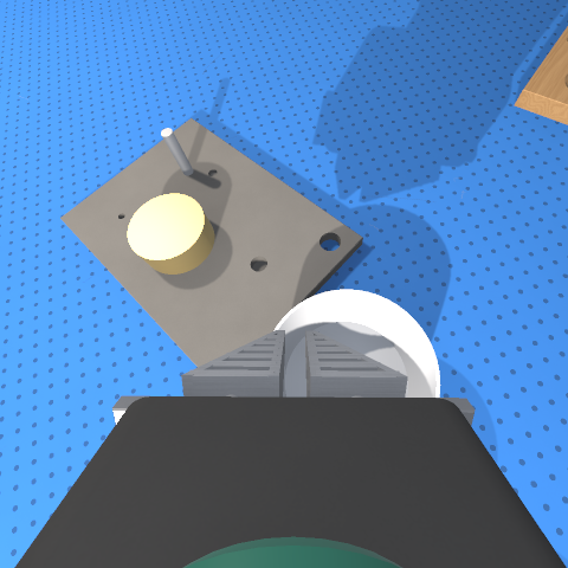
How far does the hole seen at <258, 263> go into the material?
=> approximately 6 mm
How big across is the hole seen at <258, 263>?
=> approximately 11 mm
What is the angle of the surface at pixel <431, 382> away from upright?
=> approximately 6 degrees
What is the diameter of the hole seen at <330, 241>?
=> approximately 14 mm
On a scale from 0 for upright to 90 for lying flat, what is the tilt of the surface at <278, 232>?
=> approximately 90 degrees
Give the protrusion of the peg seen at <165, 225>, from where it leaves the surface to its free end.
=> approximately 21 mm
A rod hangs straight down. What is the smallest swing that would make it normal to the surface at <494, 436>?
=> approximately 0 degrees
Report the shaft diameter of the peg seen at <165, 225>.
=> approximately 51 mm
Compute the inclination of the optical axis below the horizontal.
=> approximately 65 degrees
